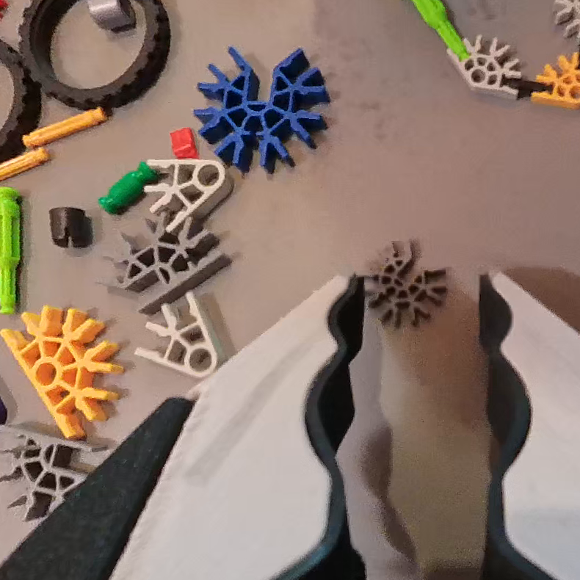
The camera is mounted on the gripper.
Tell me the distance between the camera and point (483, 58). Looks like 6.3 in.
How distant is point (329, 227) from point (456, 36)? Just about 2.5 in.
What is the depth value of point (329, 227)? I'd estimate 6.6 in.
What's the distance between point (483, 58) and point (246, 429)? approx 4.9 in
Depth of point (456, 36) from the viewer? Estimated at 6.4 in.
Point (246, 429) — depth? Somewhere near 3.6 in.
